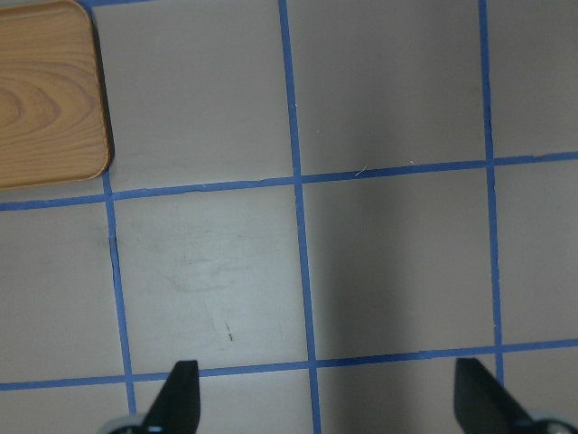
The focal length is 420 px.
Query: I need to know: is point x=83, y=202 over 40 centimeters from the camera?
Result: yes
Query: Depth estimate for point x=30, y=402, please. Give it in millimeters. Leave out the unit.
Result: 552
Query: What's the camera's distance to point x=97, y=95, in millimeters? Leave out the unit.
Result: 521
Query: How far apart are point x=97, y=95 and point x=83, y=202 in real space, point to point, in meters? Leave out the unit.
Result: 0.137
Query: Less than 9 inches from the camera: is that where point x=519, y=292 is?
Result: no
